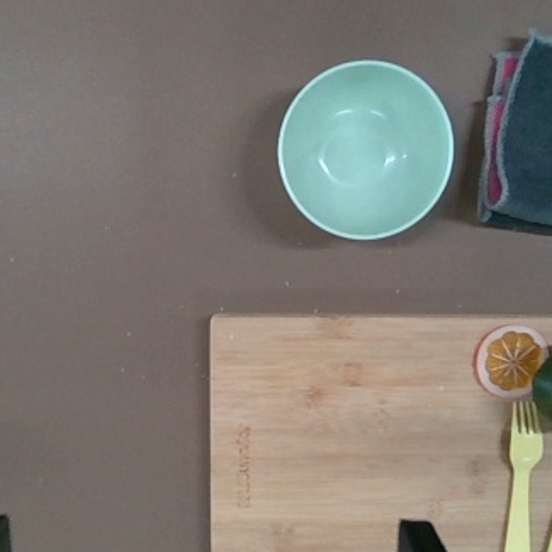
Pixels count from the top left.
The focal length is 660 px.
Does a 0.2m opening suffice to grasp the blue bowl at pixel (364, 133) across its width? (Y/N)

Y

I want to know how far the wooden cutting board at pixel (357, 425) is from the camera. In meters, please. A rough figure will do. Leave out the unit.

0.52

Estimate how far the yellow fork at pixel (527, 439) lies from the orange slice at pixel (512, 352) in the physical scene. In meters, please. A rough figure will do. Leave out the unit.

0.07

